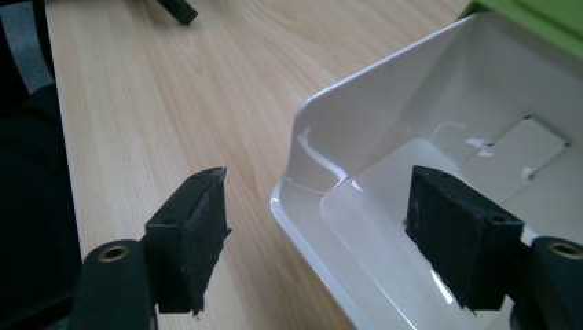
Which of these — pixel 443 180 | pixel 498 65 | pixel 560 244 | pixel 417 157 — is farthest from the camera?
pixel 417 157

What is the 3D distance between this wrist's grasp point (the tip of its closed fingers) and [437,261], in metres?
0.05

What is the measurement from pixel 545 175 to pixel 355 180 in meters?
0.12

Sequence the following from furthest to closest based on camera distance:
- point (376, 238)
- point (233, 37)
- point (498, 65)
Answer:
point (233, 37) → point (376, 238) → point (498, 65)

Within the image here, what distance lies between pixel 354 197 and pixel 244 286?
10.1 cm

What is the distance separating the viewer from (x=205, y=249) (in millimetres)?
79

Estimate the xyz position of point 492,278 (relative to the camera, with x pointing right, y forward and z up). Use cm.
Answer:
(4.9, 7.2, -2.8)

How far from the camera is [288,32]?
1.105 feet

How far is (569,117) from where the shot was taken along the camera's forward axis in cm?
15.6

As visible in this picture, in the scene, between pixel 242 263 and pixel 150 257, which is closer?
pixel 150 257

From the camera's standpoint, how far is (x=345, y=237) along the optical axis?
0.687ft

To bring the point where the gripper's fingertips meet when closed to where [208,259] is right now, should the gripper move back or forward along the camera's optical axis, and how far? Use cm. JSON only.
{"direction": "back", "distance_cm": 3.2}

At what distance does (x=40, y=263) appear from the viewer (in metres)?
0.24

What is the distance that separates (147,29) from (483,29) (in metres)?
0.32

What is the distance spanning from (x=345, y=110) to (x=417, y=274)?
0.12 meters

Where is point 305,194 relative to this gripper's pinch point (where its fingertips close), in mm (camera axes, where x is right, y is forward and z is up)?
(2, 107, -15)

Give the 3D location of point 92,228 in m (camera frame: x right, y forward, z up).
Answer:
(-0.136, 0.204, -0.044)

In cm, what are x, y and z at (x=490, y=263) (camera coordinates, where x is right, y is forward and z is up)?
(4.7, 7.1, -2.3)

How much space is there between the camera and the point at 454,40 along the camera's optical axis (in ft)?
0.54

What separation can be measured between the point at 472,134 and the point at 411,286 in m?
0.11

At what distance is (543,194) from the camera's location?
0.610ft

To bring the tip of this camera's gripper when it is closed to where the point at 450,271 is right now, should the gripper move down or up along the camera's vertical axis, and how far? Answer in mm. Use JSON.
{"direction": "down", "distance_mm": 22}

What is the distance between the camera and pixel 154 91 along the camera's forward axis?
0.909 ft

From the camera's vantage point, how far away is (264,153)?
0.805 ft

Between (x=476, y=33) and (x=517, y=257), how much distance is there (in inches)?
5.81

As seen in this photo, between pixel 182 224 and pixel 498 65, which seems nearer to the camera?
pixel 182 224

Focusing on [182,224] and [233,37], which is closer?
[182,224]
